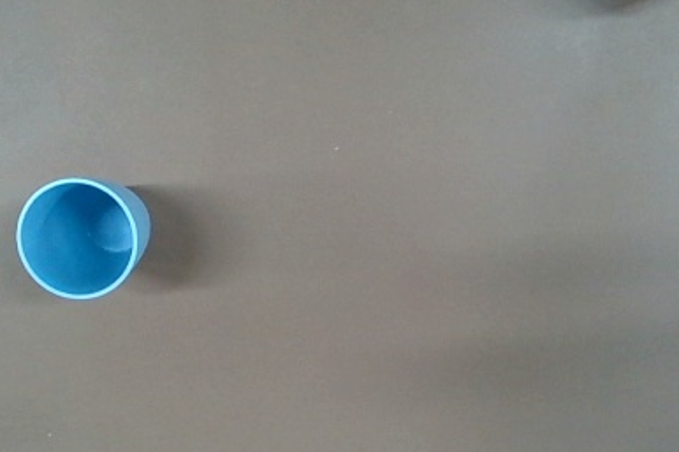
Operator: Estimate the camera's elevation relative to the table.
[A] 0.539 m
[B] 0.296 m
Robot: A
